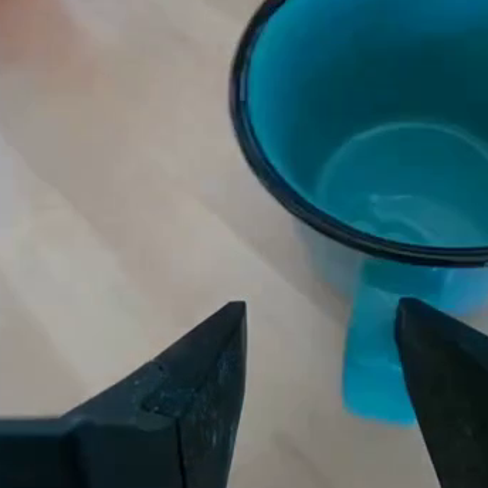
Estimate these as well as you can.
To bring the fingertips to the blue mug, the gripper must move 6.2 cm right, 3.8 cm up and 10.1 cm forward.
